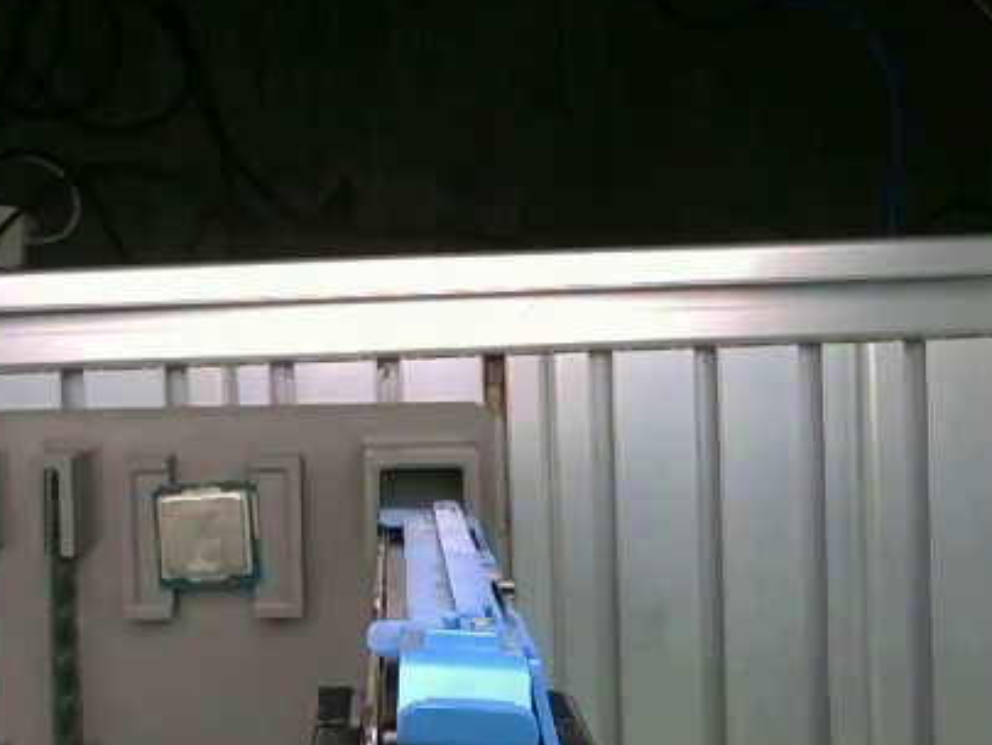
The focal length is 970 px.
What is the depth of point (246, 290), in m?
0.361
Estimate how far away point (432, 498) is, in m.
0.350
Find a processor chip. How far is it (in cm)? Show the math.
Pixel: (209, 540)
Opposite edges: (157, 535), (255, 535)
Span in the image = 255 − 157 = 98 px
Actual span ≈ 3.5 cm
Distance = focal length × actual span ÷ span in the image = 970 × 3.5 ÷ 98 = 34.6 cm
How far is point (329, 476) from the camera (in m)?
0.353
